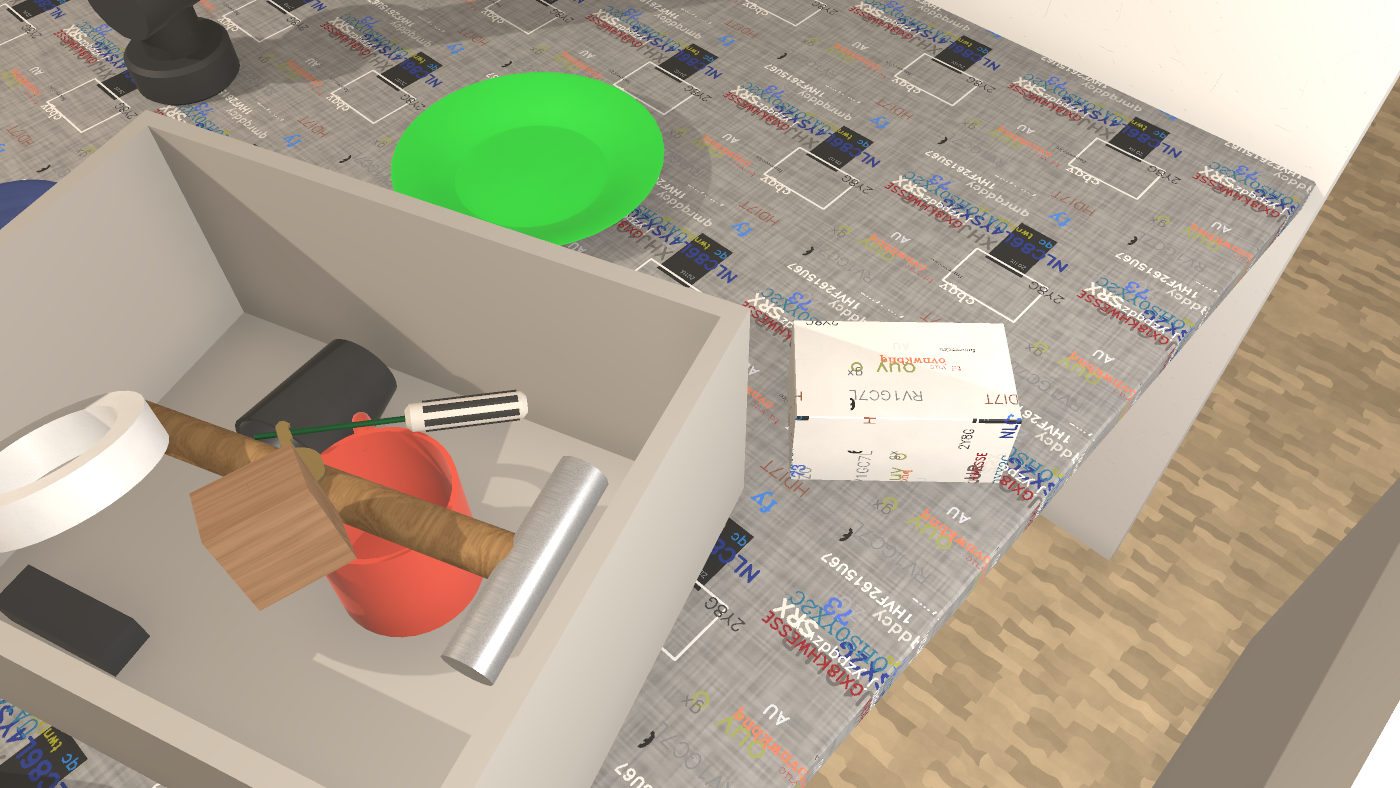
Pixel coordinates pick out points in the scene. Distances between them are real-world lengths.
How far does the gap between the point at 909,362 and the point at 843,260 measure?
170mm

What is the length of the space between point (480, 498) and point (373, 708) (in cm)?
14.3

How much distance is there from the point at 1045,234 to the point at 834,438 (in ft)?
0.955

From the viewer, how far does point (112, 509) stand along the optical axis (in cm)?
67.8

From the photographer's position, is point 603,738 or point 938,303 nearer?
point 603,738

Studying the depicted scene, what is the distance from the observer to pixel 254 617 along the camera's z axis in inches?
24.84

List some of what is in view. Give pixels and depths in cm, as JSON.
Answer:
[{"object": "screwdriver", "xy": [441, 414], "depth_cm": 59.7}]

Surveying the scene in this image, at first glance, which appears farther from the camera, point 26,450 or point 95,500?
point 26,450

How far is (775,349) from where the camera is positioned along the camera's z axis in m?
0.755

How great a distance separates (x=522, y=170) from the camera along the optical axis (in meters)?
0.868

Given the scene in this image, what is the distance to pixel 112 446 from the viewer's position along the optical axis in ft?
1.739

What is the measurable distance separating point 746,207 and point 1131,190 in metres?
0.305

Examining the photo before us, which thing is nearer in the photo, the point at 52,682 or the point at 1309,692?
the point at 52,682

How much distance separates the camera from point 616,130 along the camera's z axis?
886mm

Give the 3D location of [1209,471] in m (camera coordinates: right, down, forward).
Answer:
(0.665, 0.101, 1.405)

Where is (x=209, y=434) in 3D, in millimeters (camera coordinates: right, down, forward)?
(-267, 22, 587)

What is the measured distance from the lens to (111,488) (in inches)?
20.86

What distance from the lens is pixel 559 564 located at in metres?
0.506
